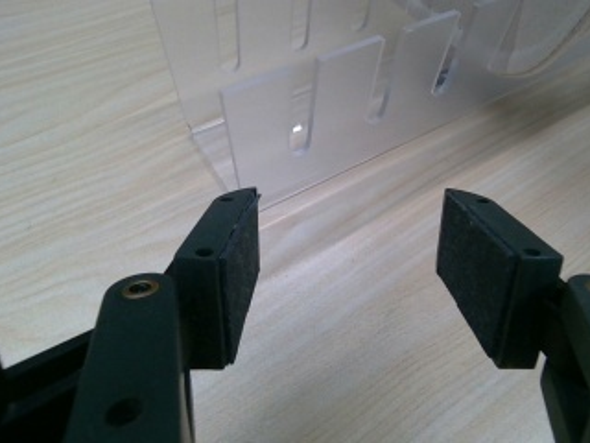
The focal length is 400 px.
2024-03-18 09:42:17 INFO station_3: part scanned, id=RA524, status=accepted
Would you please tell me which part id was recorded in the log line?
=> The recorded part id was RA524.
What's the depth to point (133, 251)? Reply in plain English.
=> Around 6.7 inches.
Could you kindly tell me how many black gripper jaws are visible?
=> Two jaws
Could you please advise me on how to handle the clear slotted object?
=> Grip one of its thin upright walls gently, so that the plastic doesn't crack or get scratched.
What's the depth to point (126, 93)? Reply in plain English.
=> That's 9.0 inches.
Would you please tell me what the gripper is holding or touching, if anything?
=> The gripper isn't holding anything, as there is only empty space between its jaws.
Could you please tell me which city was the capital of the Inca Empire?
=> Cusco
I need to know if the rack at (340, 102) is closer than 10 inches to the camera. Answer yes or no.
=> yes
Calculate the distance from the rack at (340, 102) to point (463, 133). Reply in plain English.
=> I get 3.6 inches.
